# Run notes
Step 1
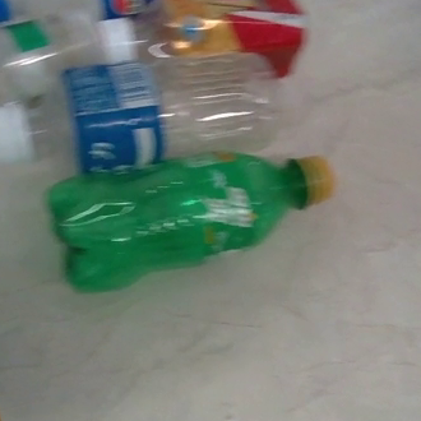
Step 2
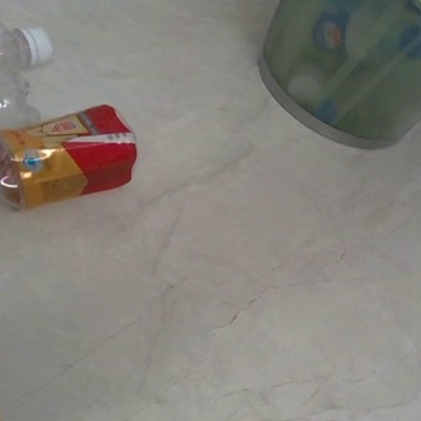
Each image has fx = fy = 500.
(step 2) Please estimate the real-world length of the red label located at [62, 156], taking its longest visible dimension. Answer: It's about 90 millimetres long.
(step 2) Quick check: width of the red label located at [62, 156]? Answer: 56 millimetres wide.
